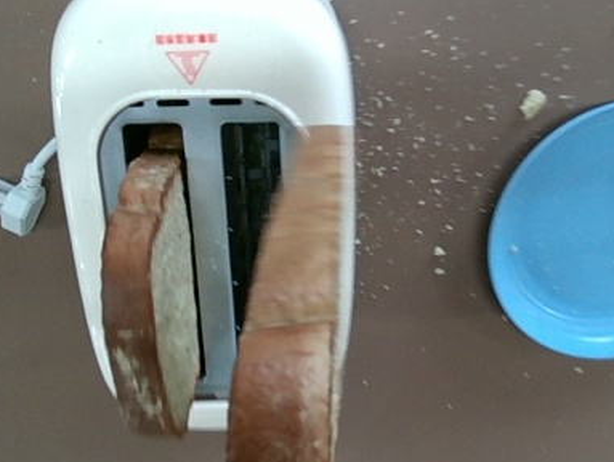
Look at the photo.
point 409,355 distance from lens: 48.9 cm
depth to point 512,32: 40.3 cm
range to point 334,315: 13.2 cm
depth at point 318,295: 13.6 cm
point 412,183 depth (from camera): 43.9 cm
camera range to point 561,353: 49.1 cm
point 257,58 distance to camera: 25.1 cm
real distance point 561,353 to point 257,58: 37.0 cm
